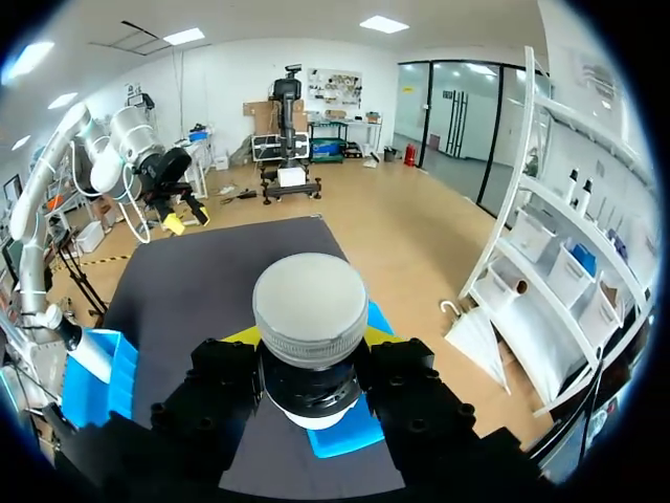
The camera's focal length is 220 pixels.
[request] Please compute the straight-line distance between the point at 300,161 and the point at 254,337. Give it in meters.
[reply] Approx. 3.69 m.
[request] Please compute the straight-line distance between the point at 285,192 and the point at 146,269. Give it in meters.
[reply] Approx. 2.01 m.
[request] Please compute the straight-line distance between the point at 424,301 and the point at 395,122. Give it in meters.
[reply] Approx. 4.24 m.
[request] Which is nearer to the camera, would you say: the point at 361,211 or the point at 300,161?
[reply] The point at 361,211.
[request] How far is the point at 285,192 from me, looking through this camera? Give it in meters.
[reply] Approx. 2.40 m.
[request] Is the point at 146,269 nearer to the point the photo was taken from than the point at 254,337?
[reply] Nope.
